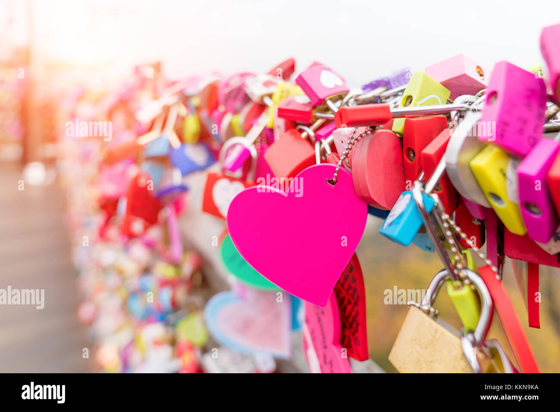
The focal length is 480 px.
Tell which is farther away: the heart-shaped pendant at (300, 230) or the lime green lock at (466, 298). The heart-shaped pendant
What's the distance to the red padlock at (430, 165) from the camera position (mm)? About 242 millimetres
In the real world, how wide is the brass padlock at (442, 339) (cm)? About 4.9 centimetres
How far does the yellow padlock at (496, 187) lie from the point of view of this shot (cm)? About 22.0 centimetres
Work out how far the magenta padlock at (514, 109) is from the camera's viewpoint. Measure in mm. About 213 millimetres
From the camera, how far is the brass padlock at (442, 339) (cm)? About 24.6 centimetres
